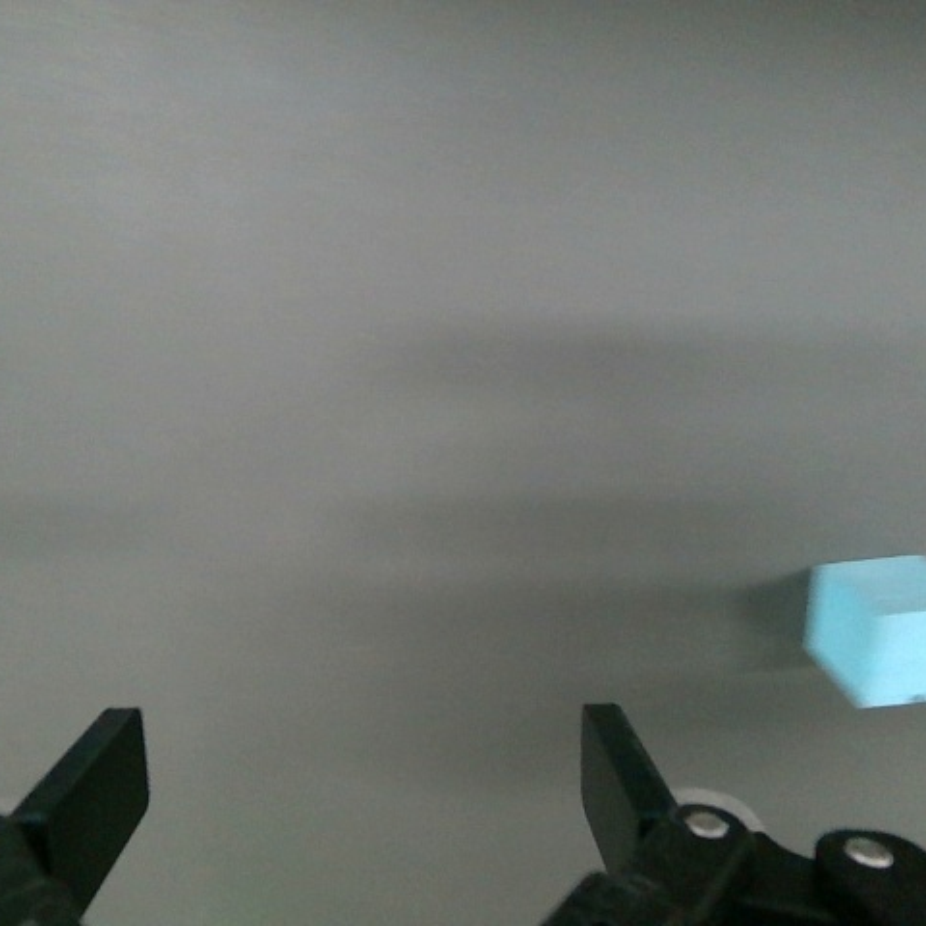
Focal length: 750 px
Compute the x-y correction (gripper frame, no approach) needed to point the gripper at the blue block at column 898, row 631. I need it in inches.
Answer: You'd move 10.3 in right and 1.6 in down.
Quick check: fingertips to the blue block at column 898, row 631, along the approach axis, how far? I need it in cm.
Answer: 21.7 cm ahead.
